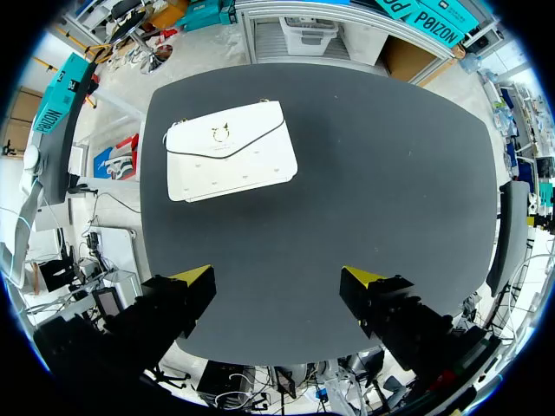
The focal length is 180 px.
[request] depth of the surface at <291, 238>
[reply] 32.2 cm.
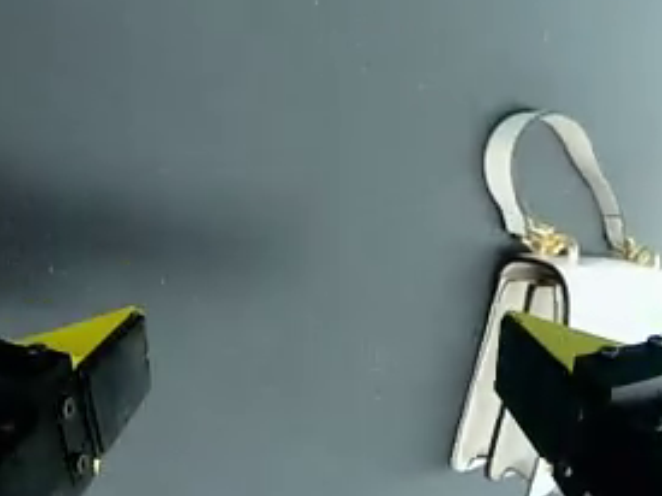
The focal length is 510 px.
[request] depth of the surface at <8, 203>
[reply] 13.6 cm.
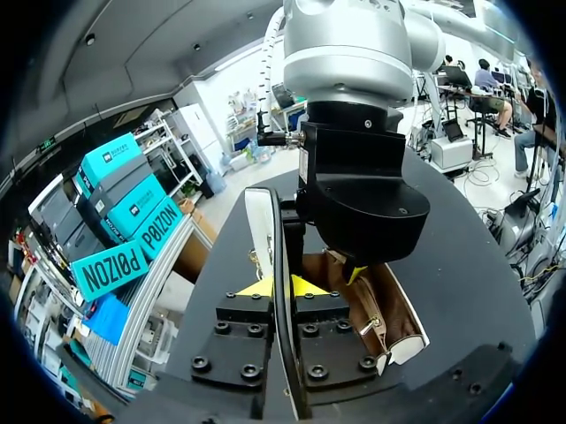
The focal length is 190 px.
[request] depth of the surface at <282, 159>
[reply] 395.7 cm.
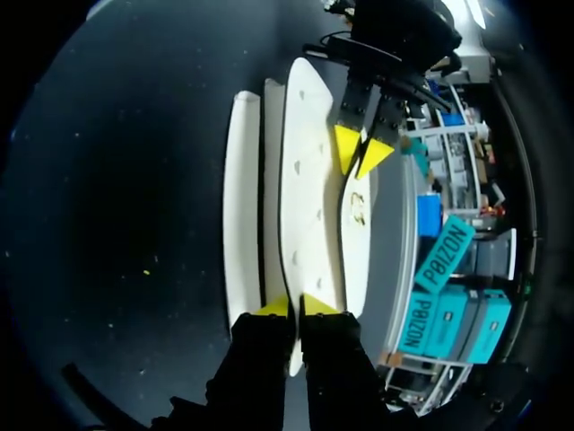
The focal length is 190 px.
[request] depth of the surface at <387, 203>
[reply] 37.1 cm.
